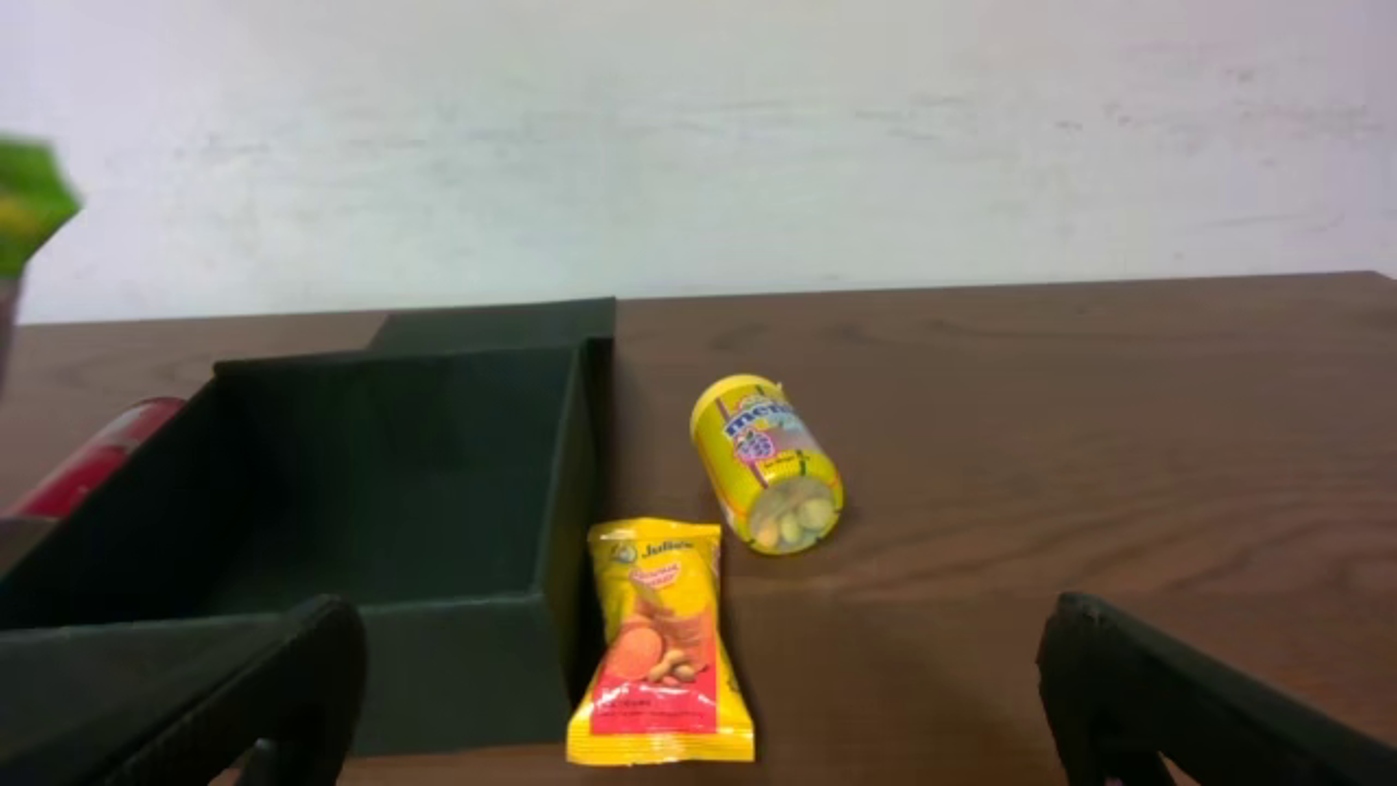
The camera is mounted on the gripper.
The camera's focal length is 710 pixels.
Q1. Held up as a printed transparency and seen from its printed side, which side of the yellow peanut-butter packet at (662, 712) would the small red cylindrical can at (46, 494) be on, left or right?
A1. left

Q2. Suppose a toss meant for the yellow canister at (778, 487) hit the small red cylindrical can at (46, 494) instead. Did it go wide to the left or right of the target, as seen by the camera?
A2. left

